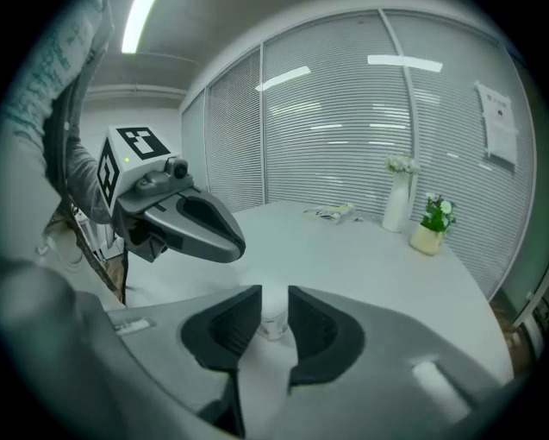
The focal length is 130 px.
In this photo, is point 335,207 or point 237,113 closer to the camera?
point 335,207

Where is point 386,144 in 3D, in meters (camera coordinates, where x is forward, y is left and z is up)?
(0.565, -0.665, 0.454)

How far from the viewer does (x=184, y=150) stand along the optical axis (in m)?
2.174

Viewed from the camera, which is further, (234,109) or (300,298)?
(234,109)

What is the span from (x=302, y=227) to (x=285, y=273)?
273 mm

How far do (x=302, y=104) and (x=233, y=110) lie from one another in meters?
0.872

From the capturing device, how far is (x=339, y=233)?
44.1cm

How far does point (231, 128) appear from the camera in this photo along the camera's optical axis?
126.4 cm

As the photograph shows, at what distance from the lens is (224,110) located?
4.111 feet

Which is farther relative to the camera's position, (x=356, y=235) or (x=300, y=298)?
(x=356, y=235)

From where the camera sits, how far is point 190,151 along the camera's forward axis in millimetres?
2019

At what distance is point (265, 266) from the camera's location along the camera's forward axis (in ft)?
0.960

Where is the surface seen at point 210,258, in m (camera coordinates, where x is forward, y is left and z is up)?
(0.120, 0.064, -0.038)

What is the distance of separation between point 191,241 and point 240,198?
4.696 feet

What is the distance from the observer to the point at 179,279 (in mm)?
240

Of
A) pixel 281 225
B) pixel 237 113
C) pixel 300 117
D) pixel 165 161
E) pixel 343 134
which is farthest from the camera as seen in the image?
pixel 237 113

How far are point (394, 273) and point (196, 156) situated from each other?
260.3 centimetres

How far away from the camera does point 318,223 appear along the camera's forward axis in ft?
1.799

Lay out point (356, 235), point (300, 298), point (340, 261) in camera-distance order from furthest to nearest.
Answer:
1. point (356, 235)
2. point (340, 261)
3. point (300, 298)

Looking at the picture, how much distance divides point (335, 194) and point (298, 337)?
0.916 meters

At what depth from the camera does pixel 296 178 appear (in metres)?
1.000

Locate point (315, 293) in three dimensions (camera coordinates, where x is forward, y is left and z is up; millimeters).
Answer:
(84, -29, -53)

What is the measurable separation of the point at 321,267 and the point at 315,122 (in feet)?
3.166
